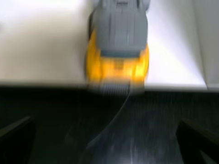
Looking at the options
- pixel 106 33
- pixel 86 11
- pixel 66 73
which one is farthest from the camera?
pixel 86 11

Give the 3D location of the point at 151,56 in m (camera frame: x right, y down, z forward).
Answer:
(0.050, -0.031, 0.180)

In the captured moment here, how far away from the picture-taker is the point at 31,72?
0.167 m

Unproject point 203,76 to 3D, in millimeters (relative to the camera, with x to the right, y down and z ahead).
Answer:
(107, -6, 177)

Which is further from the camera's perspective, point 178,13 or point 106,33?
point 178,13

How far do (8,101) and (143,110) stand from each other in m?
0.240

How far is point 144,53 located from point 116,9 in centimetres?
4.3

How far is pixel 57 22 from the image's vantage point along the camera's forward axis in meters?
0.188

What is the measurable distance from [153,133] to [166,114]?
4.1cm

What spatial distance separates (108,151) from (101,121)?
0.048 m

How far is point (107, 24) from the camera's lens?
111mm

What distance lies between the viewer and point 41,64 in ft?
0.560

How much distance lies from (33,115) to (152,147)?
0.670 feet

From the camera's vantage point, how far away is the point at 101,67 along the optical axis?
0.128 m

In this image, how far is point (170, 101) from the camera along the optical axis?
265 millimetres

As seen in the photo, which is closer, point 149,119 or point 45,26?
point 45,26

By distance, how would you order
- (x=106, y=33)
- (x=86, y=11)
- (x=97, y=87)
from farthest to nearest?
(x=86, y=11) → (x=97, y=87) → (x=106, y=33)

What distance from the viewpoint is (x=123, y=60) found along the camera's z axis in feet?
0.413

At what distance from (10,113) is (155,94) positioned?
257 millimetres

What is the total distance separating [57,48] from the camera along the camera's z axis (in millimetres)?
177

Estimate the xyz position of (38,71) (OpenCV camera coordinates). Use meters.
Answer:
(-0.084, -0.012, 0.168)

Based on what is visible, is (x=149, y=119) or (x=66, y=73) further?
(x=149, y=119)

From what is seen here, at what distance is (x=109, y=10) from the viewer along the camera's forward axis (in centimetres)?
11.4
